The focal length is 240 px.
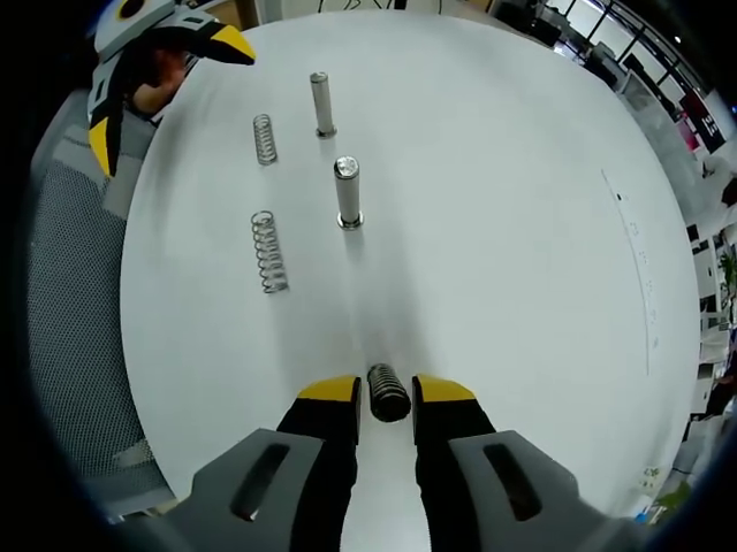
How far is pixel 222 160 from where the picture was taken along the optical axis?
0.530ft

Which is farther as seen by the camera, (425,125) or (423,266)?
(425,125)

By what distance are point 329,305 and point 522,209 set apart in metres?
0.164

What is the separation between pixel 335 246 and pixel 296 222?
3.2cm

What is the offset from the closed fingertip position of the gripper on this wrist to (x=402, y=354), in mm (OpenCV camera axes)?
(10, -13, 13)

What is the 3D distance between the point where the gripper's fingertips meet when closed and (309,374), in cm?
4.5

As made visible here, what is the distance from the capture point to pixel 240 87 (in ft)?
0.614

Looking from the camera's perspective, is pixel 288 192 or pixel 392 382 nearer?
pixel 392 382

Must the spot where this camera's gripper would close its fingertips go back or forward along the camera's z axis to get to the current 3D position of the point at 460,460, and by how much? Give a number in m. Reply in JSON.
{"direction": "back", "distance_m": 0.079}

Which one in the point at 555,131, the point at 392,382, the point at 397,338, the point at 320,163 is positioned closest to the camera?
the point at 392,382

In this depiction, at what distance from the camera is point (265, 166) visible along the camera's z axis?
16.2 cm

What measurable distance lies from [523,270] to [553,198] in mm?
91

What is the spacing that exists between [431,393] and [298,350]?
0.082 metres

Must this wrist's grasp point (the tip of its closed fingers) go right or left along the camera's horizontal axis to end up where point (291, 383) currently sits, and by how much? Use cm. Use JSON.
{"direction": "left", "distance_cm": 5.6}

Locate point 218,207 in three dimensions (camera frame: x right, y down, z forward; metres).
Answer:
(-0.121, -0.049, 0.151)

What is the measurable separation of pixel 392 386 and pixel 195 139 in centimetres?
27.5

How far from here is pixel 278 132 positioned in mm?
171

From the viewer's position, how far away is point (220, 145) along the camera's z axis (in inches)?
6.51

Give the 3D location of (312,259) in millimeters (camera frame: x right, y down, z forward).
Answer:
(-41, -8, 148)

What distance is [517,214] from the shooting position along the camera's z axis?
16.8 cm

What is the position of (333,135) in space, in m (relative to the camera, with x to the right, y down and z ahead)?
(-0.036, -0.110, 0.172)

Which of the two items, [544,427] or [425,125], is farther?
[425,125]

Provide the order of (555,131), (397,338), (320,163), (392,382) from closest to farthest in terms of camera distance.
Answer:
1. (392,382)
2. (397,338)
3. (320,163)
4. (555,131)

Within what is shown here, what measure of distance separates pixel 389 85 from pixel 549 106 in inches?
9.60

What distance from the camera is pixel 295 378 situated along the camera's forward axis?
0.130 m

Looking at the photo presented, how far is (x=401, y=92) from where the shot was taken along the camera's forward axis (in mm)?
193

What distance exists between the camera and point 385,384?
0.366 feet
